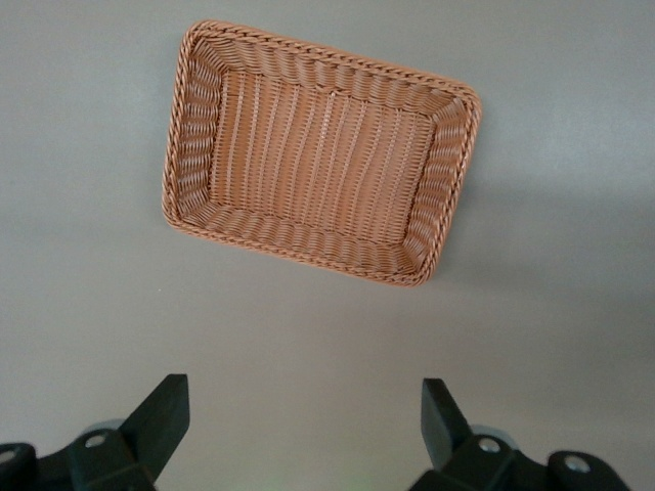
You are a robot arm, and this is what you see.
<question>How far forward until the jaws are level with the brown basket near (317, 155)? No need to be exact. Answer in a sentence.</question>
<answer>Moving straight along its axis, the tool tip reaches the level of the brown basket after 365 mm.</answer>
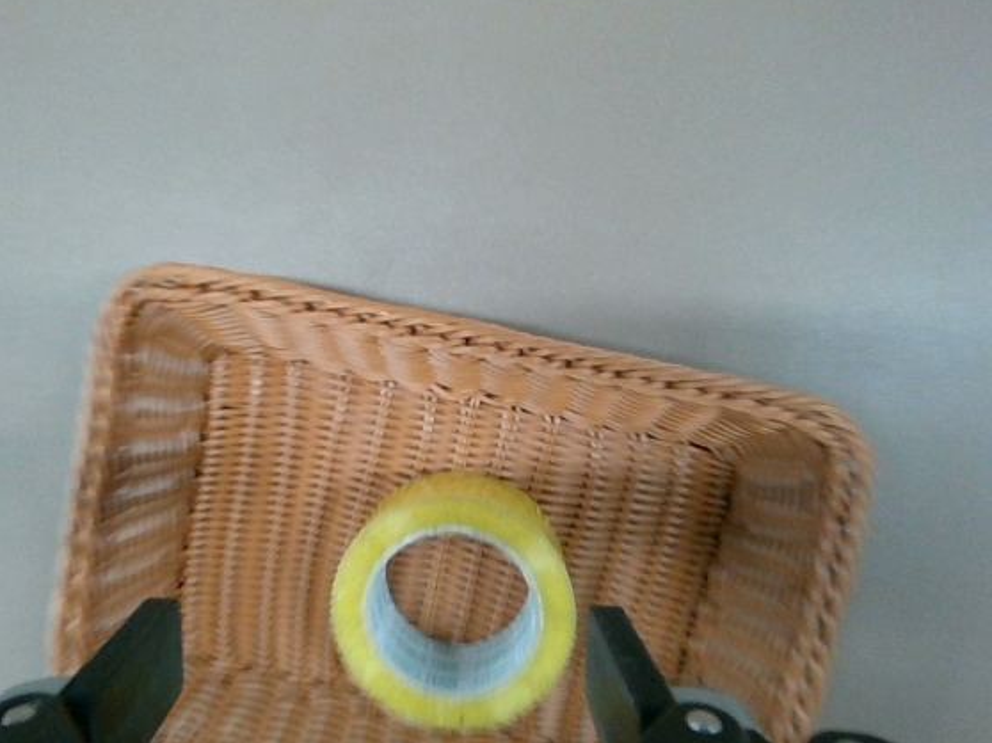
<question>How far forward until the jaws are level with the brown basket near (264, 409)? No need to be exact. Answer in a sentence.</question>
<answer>Moving straight along its axis, the tool tip reaches the level of the brown basket after 202 mm.</answer>
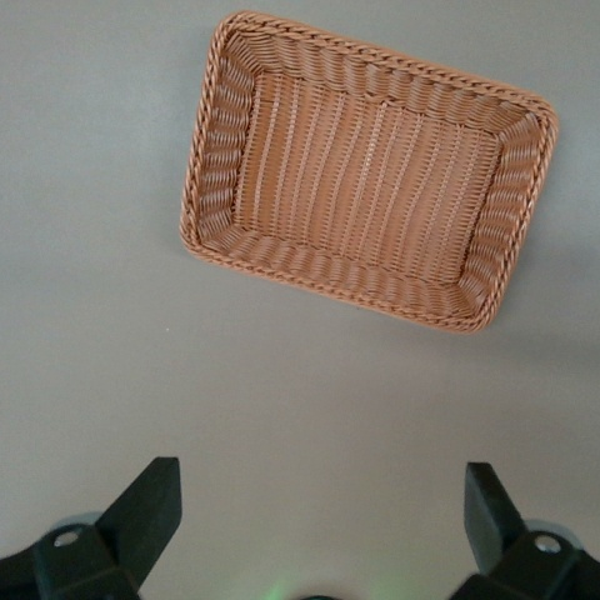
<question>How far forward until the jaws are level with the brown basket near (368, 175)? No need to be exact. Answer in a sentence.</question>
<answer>Moving straight along its axis, the tool tip reaches the level of the brown basket after 388 mm.</answer>
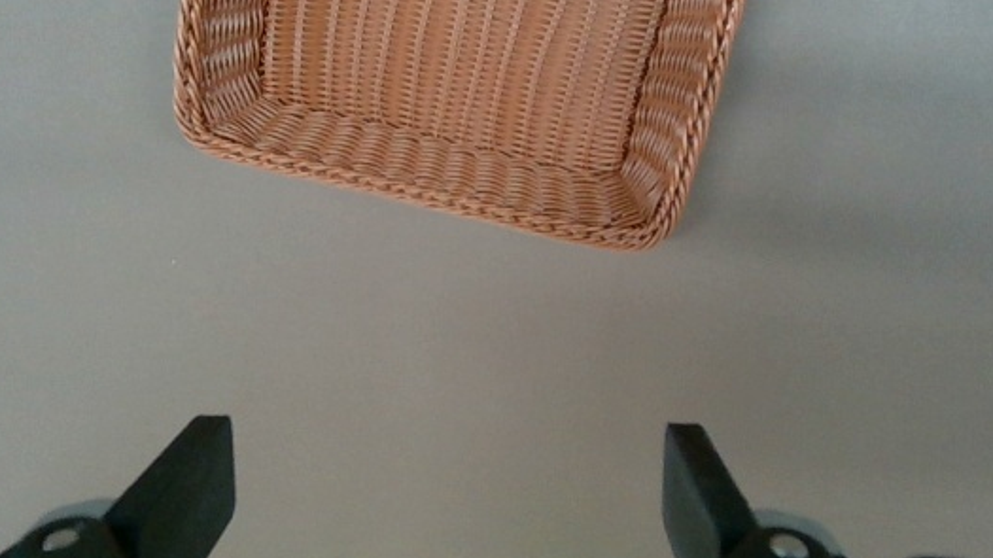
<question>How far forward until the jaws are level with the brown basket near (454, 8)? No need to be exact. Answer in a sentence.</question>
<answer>Moving straight along its axis, the tool tip reaches the level of the brown basket after 365 mm.</answer>
